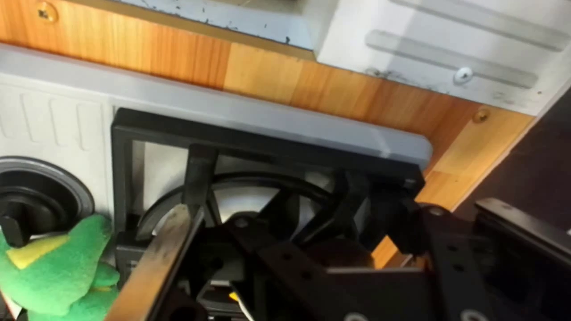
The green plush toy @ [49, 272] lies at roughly 14.6cm from the camera.
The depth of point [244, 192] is 15.8cm.
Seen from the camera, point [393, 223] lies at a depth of 14.1cm.
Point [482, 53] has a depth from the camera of 13.8cm.
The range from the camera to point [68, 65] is 12.5cm.
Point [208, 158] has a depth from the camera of 12.6cm.
